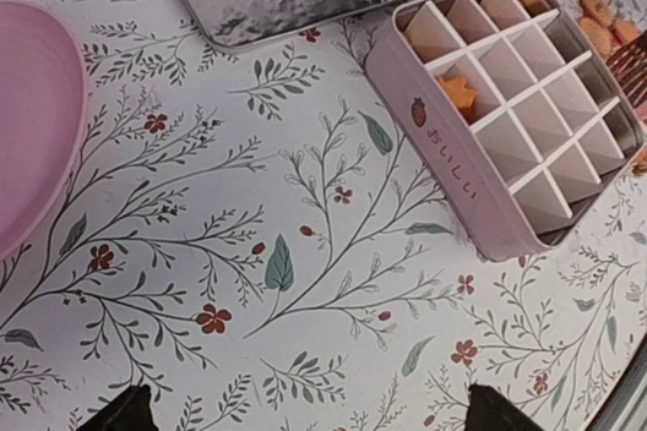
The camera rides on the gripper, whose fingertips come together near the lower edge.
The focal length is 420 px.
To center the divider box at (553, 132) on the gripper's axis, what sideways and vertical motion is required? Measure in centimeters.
right by 17.3 centimeters; up by 1.9 centimeters

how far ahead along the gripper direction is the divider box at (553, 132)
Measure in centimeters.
~19.4 centimeters

